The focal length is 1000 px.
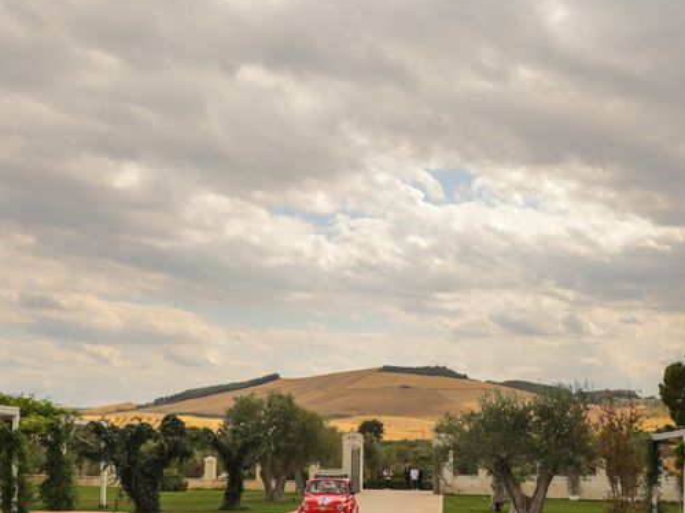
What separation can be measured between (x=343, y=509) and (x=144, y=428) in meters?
8.64

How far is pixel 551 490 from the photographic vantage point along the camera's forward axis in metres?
64.2

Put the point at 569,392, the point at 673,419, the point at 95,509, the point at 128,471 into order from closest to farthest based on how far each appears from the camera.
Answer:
1. the point at 569,392
2. the point at 128,471
3. the point at 95,509
4. the point at 673,419

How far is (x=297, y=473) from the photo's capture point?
58110mm

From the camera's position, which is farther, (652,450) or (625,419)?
(652,450)

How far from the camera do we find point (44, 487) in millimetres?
43593

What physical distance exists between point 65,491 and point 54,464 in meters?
1.26

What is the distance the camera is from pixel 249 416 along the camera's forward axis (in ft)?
183

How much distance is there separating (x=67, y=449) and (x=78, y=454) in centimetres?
553

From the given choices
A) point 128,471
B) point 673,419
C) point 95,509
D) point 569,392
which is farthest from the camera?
point 673,419

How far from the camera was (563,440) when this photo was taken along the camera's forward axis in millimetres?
29260

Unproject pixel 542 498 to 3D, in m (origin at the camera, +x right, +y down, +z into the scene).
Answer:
(5.88, 7.11, 29.36)

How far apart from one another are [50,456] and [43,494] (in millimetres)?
1743

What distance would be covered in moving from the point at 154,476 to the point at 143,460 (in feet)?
2.33

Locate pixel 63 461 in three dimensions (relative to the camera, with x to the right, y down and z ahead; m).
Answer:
(-11.94, 8.80, 43.51)

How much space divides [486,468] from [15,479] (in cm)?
1874

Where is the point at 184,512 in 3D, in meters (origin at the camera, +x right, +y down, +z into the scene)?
(-6.62, 10.74, 42.49)

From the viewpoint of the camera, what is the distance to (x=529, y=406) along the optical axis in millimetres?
29548

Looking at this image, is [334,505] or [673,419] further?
[673,419]

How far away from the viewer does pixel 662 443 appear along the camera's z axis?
4731cm

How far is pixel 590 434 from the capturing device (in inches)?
1151

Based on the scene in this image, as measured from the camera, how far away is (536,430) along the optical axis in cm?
2943
